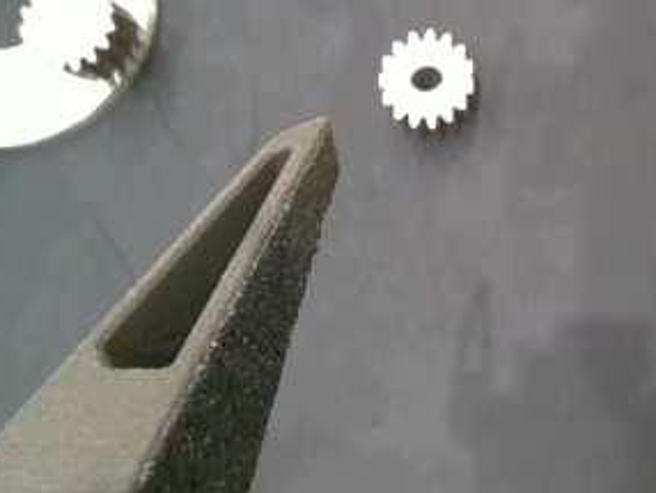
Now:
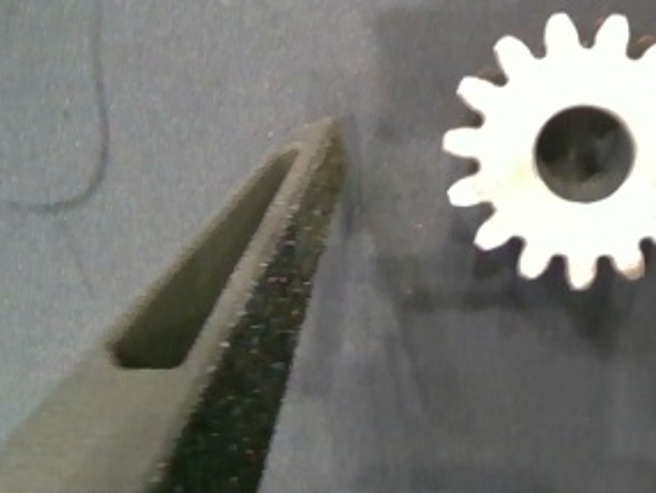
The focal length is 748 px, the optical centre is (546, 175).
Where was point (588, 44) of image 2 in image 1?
[439, 59]
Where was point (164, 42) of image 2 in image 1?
[281, 84]
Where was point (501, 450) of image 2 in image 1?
[427, 229]
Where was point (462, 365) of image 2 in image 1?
[406, 193]
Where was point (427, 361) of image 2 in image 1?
[392, 193]
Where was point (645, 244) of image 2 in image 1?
[473, 129]
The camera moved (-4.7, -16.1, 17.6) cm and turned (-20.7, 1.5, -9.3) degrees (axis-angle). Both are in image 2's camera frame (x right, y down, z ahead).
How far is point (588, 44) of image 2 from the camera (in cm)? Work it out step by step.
Same point in image 1: (439, 59)
Lens distortion: small
Corrected for the turn = (439, 59) rotated by (20.7, -1.5, 9.3) degrees = (450, -270)
Parallax in y = -270 - 44 = -314 px
Pixels from centre = -270 - 175 = -445 px
Depth = (focal length * move down - pixels from centre * move ahead) / parallax = (748 * (-16.1) - (-445) * 17.6) / (-314) = (-12042.8 - (-7832)) / (-314) = -4210.8 / (-314) = 13.4 cm
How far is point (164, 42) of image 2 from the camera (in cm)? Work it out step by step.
Same point in image 1: (281, 84)
Lens distortion: small
Corrected for the turn = (281, 84) rotated by (20.7, -1.5, 9.3) degrees = (267, -271)
Parallax in y = -271 - 42 = -313 px
Pixels from centre = -271 - 175 = -446 px
Depth = (focal length * move down - pixels from centre * move ahead) / parallax = (748 * (-16.1) - (-446) * 17.6) / (-313) = (-12042.8 - (-7849.6)) / (-313) = -4193.2 / (-313) = 13.4 cm
